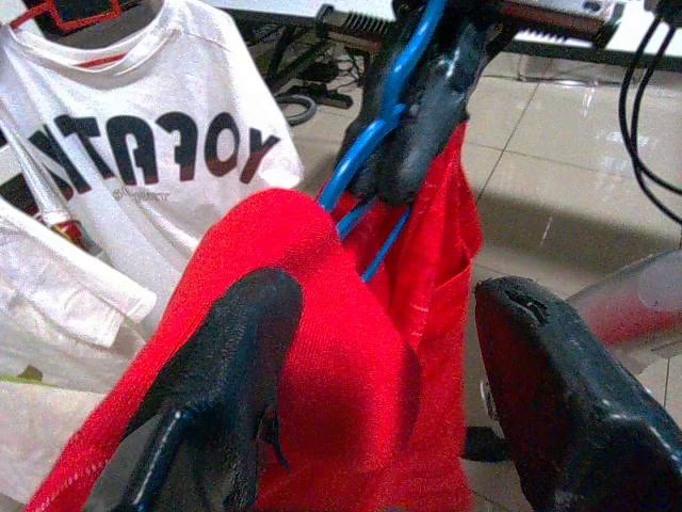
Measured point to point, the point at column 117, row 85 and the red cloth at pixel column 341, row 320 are 63.2 cm apart.
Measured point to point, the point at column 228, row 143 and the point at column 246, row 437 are 69.1 cm apart.
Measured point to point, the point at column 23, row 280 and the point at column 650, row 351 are 62.5 cm apart.
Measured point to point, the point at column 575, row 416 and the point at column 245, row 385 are 4.9 cm apart.
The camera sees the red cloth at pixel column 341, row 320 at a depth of 11.7 cm.
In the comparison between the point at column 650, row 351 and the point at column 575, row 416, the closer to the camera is the point at column 575, row 416.
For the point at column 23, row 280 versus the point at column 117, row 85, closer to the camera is the point at column 23, row 280.
